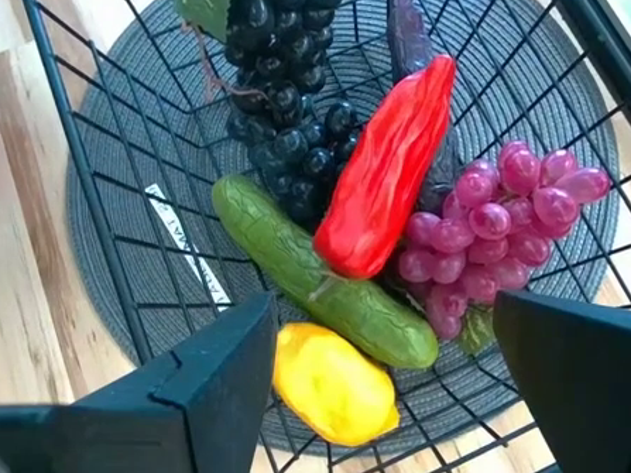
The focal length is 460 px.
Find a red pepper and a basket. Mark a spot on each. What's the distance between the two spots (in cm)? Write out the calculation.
Red pepper: at (373, 201), depth ≈ 22.9 cm
Basket: at (134, 88), depth ≈ 31.2 cm
Difference in the image plane ≈ 17.9 cm
Depth difference = 31.2 − 22.9 = 8.3 cm
Straight-line distance = √(difference in the image plane² + depth difference²) = √(17.9² + 8.3²) = 19.7 cm
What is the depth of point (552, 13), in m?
0.34
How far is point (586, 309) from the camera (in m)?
0.08
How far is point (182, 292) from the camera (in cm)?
29.1
